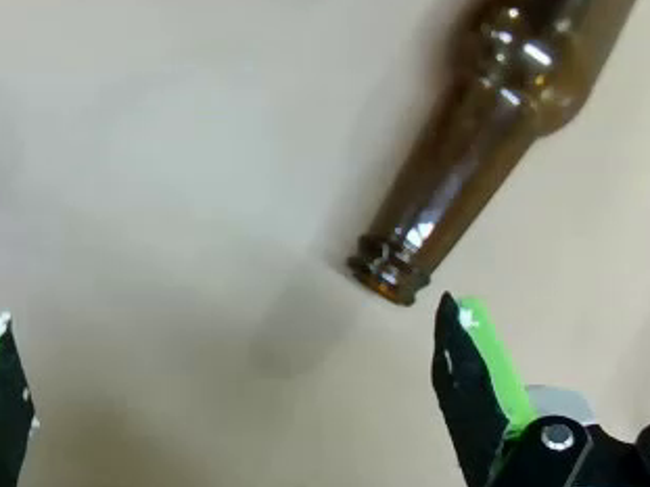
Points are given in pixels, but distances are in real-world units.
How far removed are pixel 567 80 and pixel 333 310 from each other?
0.364 ft

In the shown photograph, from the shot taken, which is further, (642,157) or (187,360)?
(642,157)

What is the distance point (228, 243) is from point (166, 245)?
0.02 metres

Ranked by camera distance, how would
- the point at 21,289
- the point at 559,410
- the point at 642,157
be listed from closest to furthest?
the point at 559,410 < the point at 21,289 < the point at 642,157

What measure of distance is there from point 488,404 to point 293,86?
0.16 m

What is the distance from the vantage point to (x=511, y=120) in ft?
0.80

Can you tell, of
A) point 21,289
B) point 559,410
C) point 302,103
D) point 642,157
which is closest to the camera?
point 559,410

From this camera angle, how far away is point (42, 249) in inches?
9.26

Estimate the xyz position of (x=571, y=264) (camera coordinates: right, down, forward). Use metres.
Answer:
(0.096, 0.010, 0.288)

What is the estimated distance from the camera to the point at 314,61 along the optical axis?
10.20 inches

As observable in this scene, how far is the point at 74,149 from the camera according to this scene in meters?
0.24

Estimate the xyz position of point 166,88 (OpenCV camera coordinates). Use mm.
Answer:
(-52, -51, 245)

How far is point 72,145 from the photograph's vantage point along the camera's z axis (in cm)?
23.7

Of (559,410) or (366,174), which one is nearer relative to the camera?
(559,410)

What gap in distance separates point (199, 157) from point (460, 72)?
0.302ft

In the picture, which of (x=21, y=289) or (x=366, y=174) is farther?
(x=366, y=174)

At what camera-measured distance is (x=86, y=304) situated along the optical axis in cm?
24.0

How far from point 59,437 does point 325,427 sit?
90 mm

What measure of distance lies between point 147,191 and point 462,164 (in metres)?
0.10

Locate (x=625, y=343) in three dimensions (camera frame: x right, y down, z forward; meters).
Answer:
(0.124, 0.043, 0.297)

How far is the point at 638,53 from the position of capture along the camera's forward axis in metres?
0.30

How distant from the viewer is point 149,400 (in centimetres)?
24.6

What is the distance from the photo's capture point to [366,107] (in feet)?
0.87
